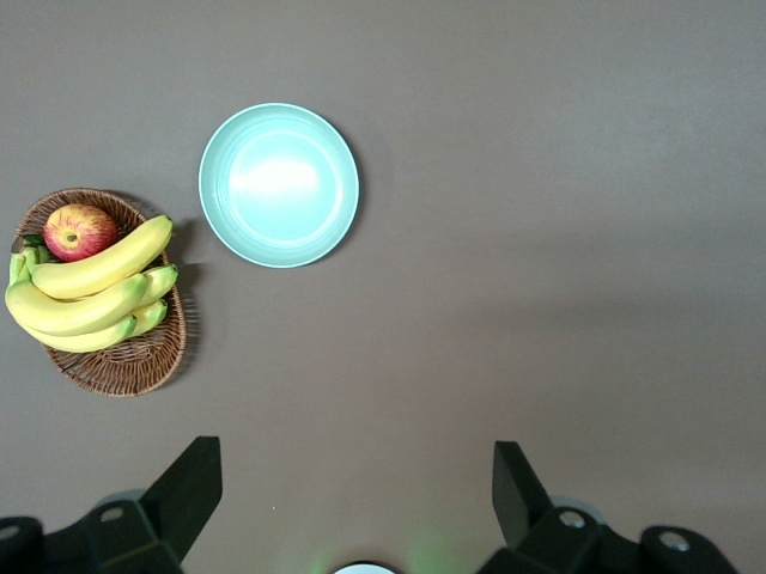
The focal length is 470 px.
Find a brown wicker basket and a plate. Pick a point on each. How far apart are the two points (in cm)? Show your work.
Brown wicker basket: pixel (128, 370), depth ≈ 63.9 cm
Plate: pixel (278, 168), depth ≈ 57.9 cm
Gap across the image ≈ 34.5 cm
Depth gap = 63.9 − 57.9 = 6.0 cm
Distance = √(gap across the image² + depth gap²) = √(34.5² + 6.0²) = 35.0 cm
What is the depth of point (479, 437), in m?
0.653
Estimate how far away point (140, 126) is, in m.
0.582
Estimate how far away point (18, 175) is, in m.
0.601
